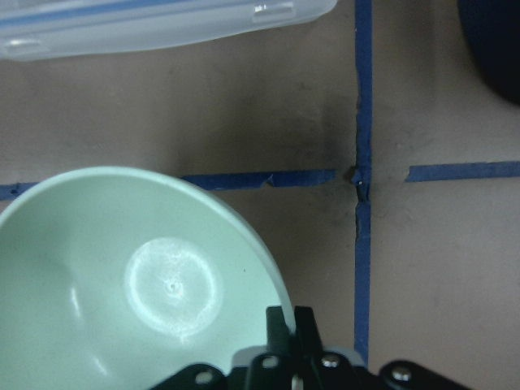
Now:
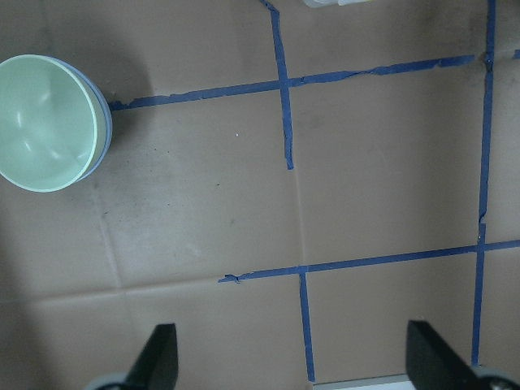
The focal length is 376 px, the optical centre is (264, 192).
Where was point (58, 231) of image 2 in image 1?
out of view
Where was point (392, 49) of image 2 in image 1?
[180, 147]
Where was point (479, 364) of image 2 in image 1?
out of view
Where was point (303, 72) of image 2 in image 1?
[15, 175]
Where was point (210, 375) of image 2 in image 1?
out of view
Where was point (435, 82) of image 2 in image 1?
[263, 212]
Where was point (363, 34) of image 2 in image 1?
[126, 116]
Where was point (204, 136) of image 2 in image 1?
out of view
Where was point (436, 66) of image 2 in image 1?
[265, 184]
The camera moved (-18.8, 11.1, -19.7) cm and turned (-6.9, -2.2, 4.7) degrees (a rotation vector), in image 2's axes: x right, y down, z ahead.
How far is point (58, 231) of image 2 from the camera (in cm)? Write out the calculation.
Match in image 1: out of view, so can't triangulate
Estimated depth ≈ 47.9 cm
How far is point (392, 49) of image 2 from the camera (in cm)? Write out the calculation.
Match in image 1: (180, 147)
Lens distortion: small
Corrected for the turn = (180, 147) rotated by (6.9, 2.2, -4.7) degrees = (188, 107)
Shift in x = 188 − 392 = -204 px
Pixels from centre = 188 − 264 = -76 px
Depth = (focal length × move right − pixels from centre × move ahead) / shift = (376 × (-18.8) − (-76) × (-19.7)) / (-204) = (-7068.8 − 1497.2) / (-204) = -8566 / (-204) = 42.0 cm
